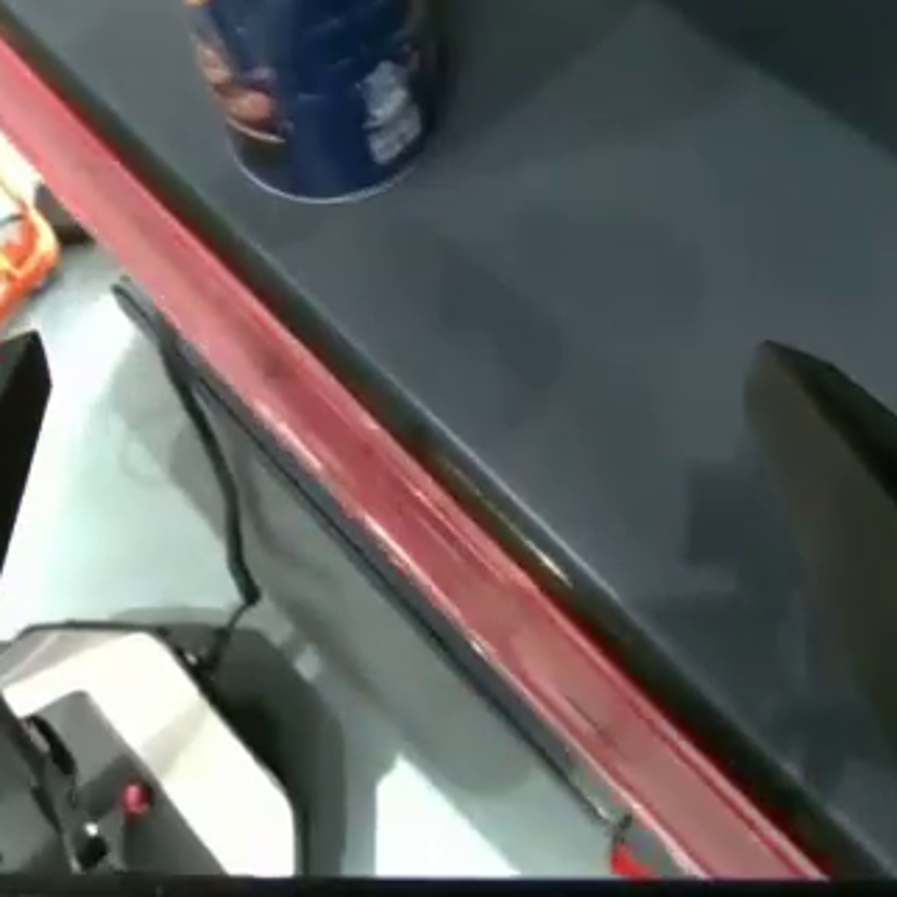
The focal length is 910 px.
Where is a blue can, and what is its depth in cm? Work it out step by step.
Location: (316, 48)
Edge pixels: (200, 60), (423, 1)
Size in pixels = √((423 − 200)² + (60 − 1)²) = 231 px
True size ≈ 6.2 cm
Distance = focal length × true size ÷ size in pixels = 910 × 6.2 ÷ 231 = 24.4 cm
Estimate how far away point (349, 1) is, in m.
0.226
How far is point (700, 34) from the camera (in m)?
0.280
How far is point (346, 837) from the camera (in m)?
1.052
